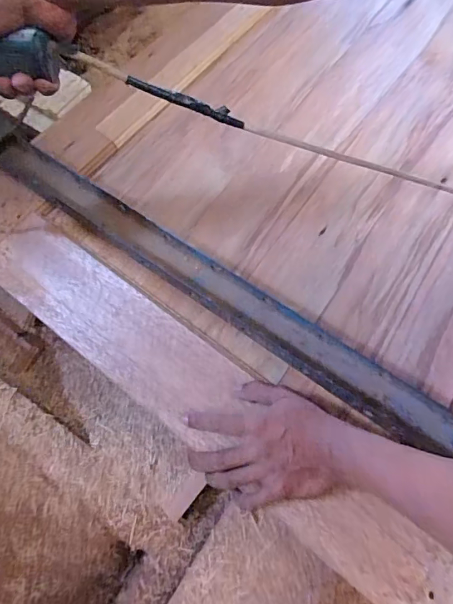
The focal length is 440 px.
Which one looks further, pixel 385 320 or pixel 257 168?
pixel 257 168

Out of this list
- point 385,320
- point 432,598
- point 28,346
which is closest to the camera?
point 432,598

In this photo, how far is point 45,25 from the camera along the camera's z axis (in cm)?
31.7

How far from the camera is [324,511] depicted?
492 millimetres

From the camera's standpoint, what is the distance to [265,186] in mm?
644

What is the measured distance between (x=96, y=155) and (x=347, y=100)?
0.436 m

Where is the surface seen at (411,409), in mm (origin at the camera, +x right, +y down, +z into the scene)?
(205, 116, 516)

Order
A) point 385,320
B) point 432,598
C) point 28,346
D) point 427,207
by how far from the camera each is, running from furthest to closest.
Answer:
point 28,346 > point 427,207 > point 385,320 > point 432,598

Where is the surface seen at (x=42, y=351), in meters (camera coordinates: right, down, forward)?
(-0.338, 0.087, 0.816)

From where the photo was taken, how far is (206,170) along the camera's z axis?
2.140 feet

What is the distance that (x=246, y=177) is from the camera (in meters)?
0.647

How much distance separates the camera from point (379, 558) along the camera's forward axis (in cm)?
47.9

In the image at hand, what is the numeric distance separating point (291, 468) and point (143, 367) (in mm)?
198

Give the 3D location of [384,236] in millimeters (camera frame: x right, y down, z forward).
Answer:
(226, -96, 627)

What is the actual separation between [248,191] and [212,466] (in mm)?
374

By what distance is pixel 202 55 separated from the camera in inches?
29.32

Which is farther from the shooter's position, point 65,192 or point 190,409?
point 65,192

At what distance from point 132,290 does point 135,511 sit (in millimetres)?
298

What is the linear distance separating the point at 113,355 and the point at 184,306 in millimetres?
108

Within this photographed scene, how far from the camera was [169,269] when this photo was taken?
57.6cm

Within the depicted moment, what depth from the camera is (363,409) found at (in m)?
0.523

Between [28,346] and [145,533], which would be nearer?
[145,533]

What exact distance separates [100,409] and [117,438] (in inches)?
2.46
